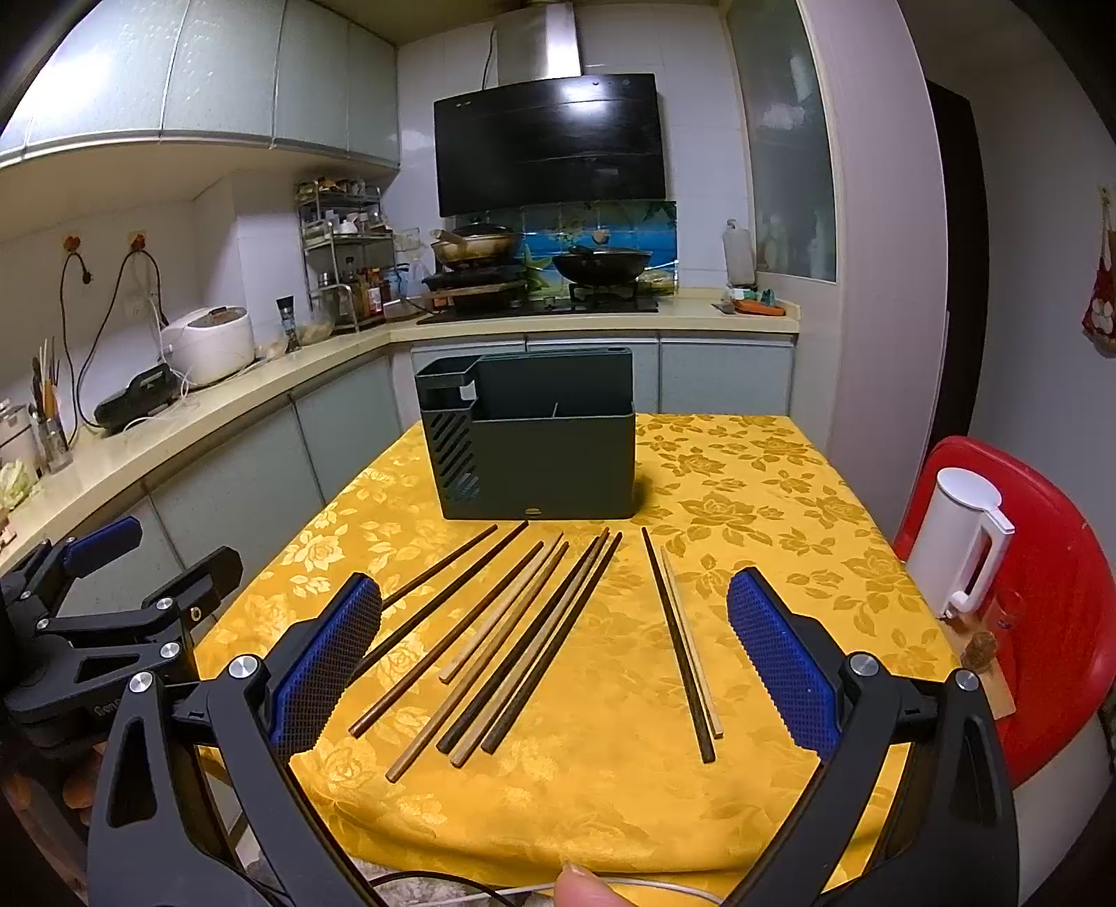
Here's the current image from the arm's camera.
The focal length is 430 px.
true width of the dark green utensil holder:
19.7 centimeters.
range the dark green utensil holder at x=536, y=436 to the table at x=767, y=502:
27.1 centimeters.
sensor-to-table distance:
44.2 centimeters.
